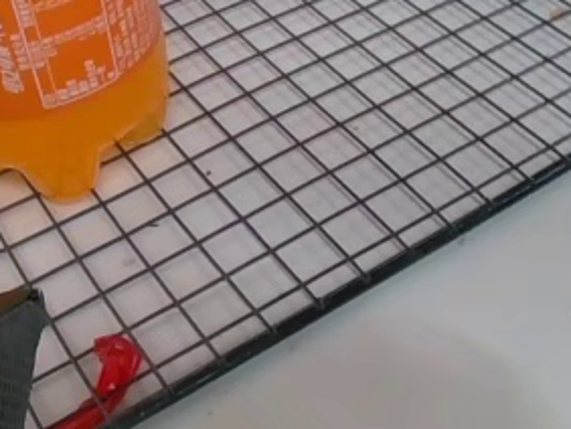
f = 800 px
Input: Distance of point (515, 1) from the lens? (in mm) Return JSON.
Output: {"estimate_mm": 246}
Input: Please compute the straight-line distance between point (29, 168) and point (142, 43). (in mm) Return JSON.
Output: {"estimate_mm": 41}
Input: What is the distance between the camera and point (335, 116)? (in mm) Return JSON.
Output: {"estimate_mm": 219}
